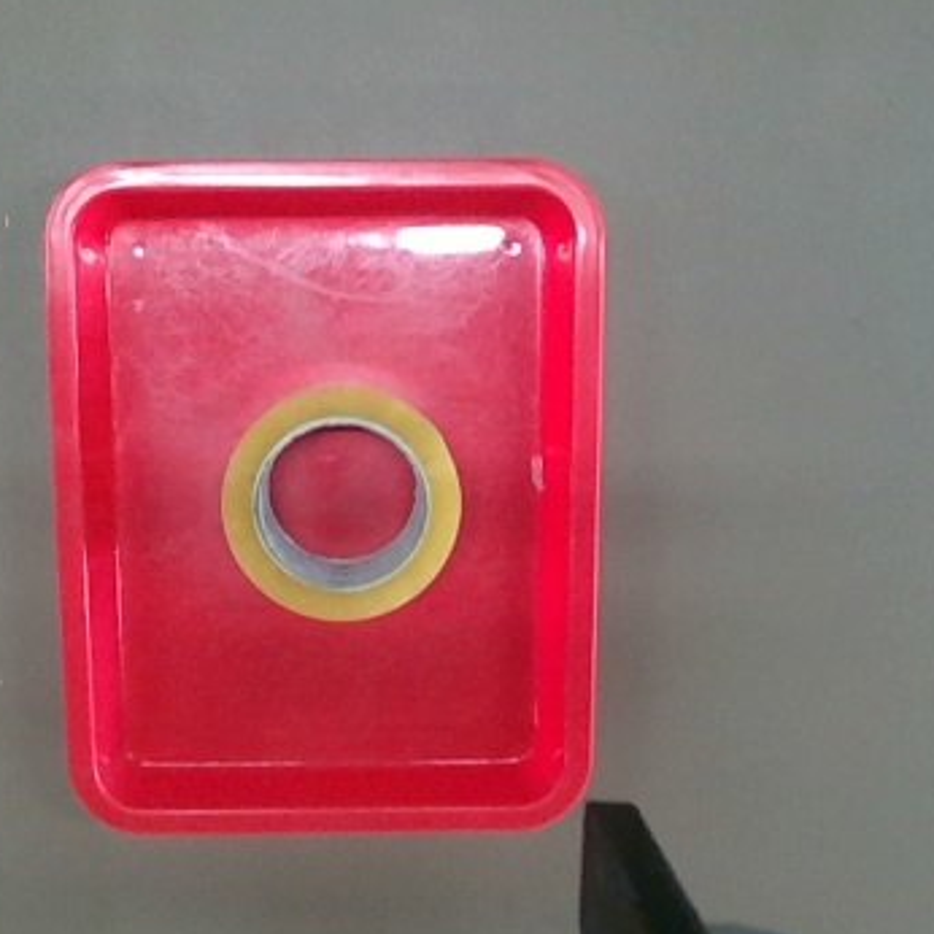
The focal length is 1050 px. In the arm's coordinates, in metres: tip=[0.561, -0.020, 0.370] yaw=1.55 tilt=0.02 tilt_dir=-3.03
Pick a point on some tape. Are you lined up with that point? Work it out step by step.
Tape: at (333, 589)
Spot straight below the gripper: (329, 493)
Gap right in the image ≈ 0.003 m
Gap up in the image ≈ -0.039 m
Image right, in the arm's axes = (cos(yaw), sin(yaw)) = (cos(1.55), sin(1.55)) = (0.021, 1.000)
Image up, in the arm's axes = (-sin(yaw), cos(yaw)) = (-1.000, 0.021)
Move = gap right * image right + gap up * image up = 0.003 * (0.021, 1.000) + (-0.039) * (-1.000, 0.021) = (0.039, 0.002) m
Target = tip + move = (0.561, -0.020) + (0.039, 0.002) = (0.600, -0.018) m
Length of the move = sqrt(0.039^2 + 0.002^2) = 0.039 m
Lined up (within 0.02 m)? 0.039 >= 0.02, so no
